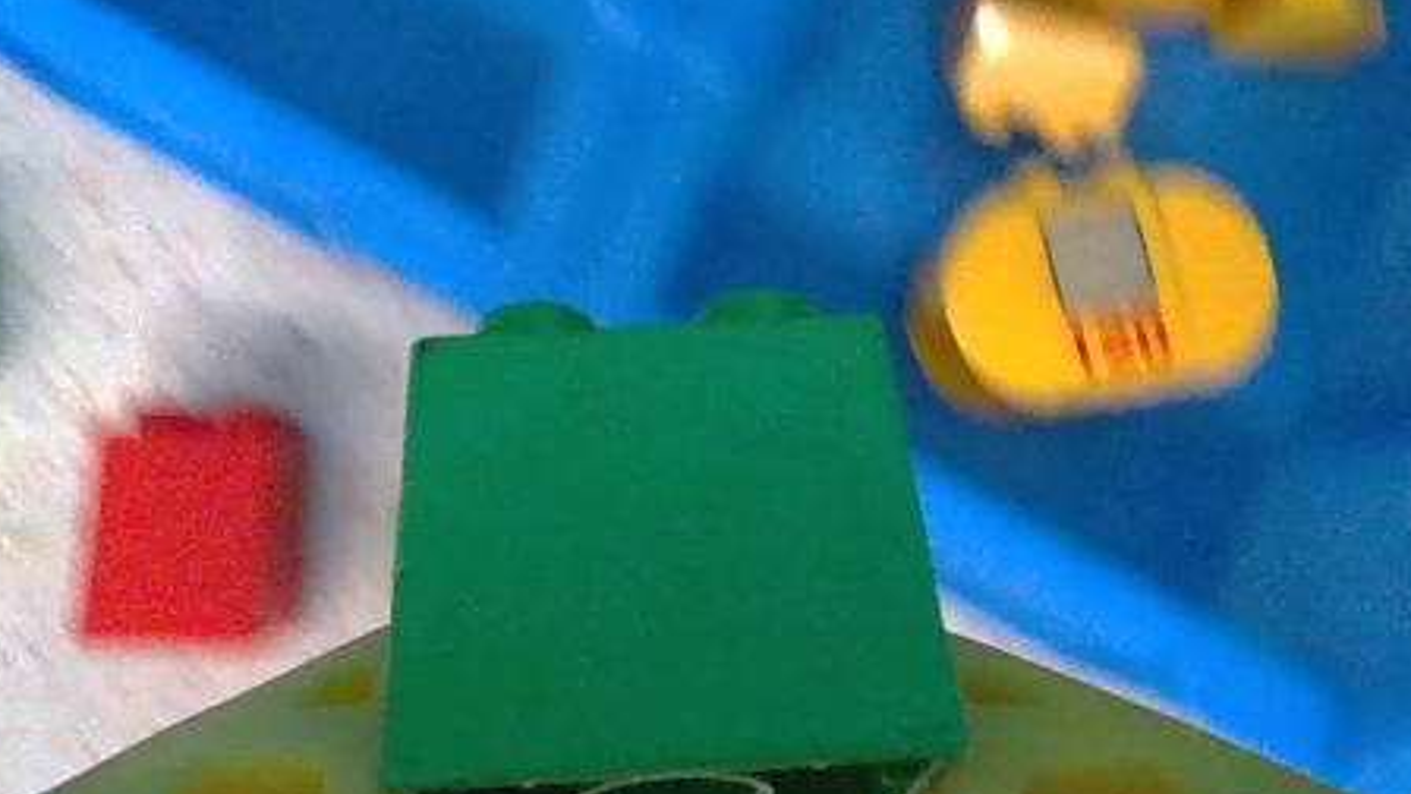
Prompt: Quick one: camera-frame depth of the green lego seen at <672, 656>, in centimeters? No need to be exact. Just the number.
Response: 7

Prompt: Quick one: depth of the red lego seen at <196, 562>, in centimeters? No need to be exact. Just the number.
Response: 21

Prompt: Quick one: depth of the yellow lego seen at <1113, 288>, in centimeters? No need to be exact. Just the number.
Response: 23

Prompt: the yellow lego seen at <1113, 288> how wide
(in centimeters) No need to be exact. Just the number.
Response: 4

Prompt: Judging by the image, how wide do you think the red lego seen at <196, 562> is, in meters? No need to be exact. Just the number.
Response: 0.04

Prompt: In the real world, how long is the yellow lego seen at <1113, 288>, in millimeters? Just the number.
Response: 66

